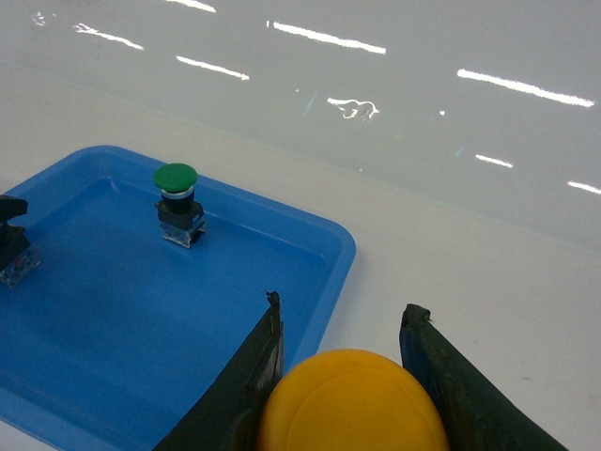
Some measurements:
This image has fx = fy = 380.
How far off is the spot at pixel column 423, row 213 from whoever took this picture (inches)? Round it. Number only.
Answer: 18
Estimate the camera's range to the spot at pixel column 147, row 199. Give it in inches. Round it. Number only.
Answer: 16
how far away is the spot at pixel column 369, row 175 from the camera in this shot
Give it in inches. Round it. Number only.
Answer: 20
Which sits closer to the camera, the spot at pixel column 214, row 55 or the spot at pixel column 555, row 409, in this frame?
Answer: spot at pixel column 555, row 409
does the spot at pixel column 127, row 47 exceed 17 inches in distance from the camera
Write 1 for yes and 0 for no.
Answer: 1
